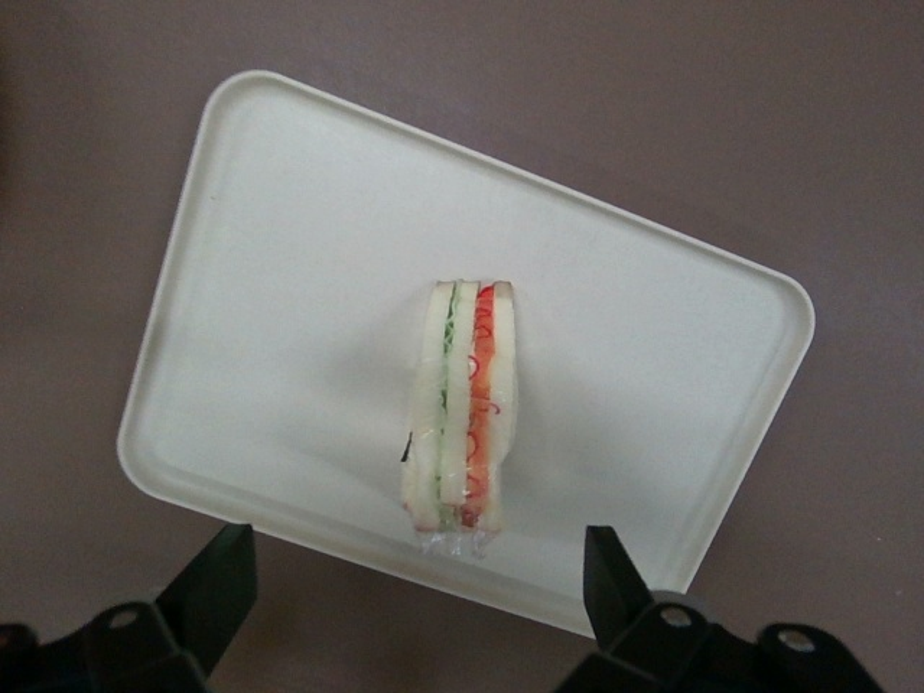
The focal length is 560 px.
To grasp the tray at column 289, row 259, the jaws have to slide left.
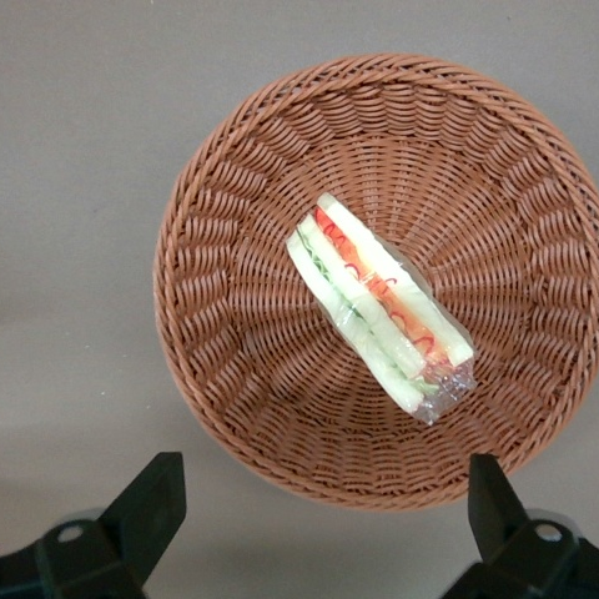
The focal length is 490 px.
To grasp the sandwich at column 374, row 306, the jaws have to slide right.
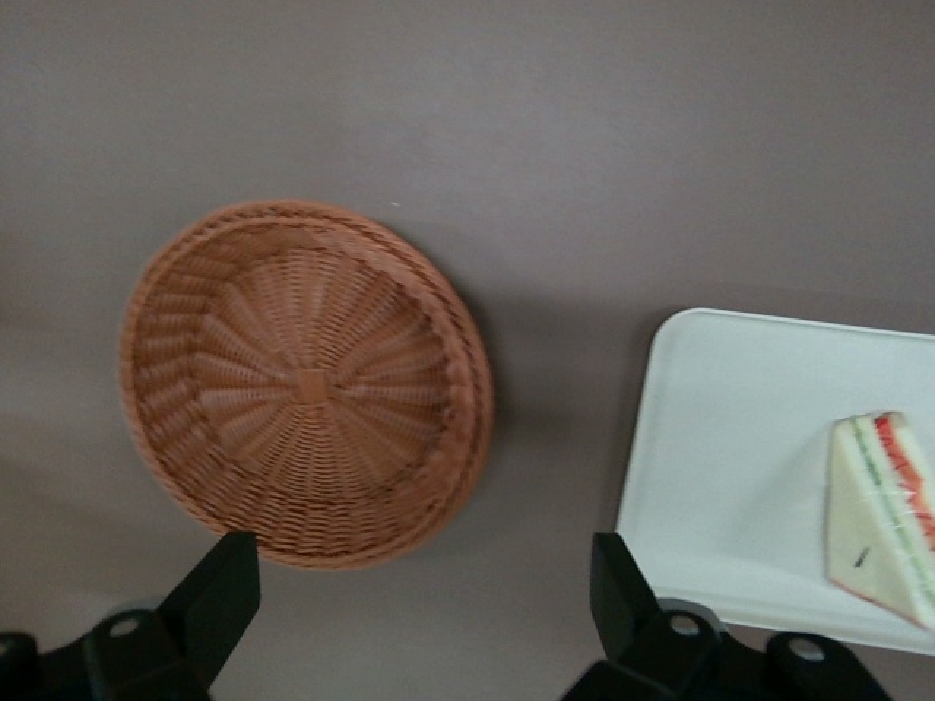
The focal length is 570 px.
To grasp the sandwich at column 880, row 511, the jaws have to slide right.
